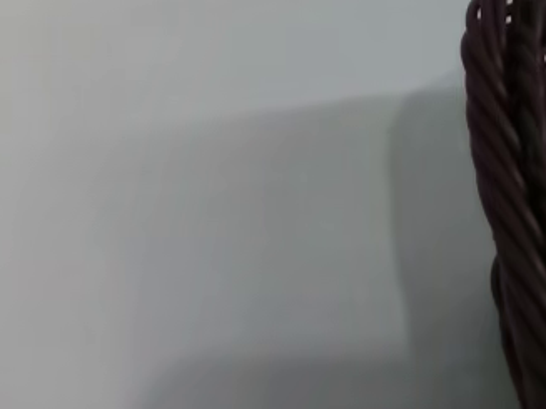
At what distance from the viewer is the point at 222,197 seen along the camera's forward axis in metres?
0.401

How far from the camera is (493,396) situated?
34.8 centimetres

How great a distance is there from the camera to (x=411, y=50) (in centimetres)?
43.7

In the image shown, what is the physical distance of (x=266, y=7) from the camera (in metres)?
0.456

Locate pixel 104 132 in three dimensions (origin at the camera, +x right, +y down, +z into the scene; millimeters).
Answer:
(-69, -30, 424)

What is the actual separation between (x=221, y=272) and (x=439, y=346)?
86mm

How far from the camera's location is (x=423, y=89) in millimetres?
425

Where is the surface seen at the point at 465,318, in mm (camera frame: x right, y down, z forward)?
(70, 41, 366)

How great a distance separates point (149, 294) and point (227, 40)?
127 mm

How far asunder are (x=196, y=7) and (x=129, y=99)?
0.058 m

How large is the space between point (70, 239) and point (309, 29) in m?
0.140

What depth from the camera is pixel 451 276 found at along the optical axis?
1.231ft

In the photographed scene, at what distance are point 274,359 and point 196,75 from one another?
0.138 m

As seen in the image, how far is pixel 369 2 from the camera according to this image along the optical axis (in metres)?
0.454

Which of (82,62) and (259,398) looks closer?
(259,398)

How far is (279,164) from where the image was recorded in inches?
16.09

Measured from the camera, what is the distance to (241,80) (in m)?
0.434

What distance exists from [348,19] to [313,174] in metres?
0.085

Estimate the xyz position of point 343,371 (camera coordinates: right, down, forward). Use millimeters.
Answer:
(25, 59, 357)
